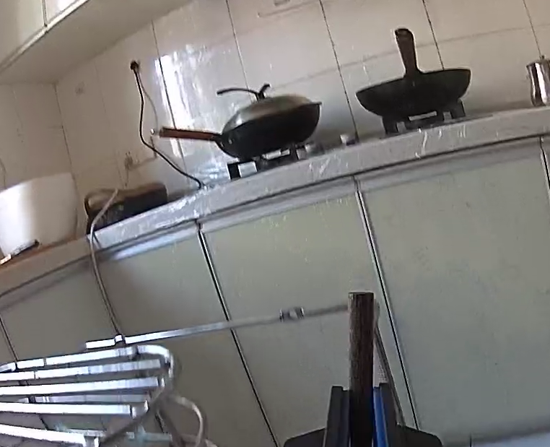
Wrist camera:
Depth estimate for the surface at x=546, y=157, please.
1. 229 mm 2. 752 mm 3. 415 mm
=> 2
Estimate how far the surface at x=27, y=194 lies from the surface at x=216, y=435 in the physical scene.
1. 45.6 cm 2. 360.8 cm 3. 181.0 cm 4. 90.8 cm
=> 4
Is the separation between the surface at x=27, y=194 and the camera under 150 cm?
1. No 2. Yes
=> 2
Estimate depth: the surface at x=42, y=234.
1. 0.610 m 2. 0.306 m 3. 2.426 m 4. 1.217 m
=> 4
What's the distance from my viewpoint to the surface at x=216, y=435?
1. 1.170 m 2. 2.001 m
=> 1
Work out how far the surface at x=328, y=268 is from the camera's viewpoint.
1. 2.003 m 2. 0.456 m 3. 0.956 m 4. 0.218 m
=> 3
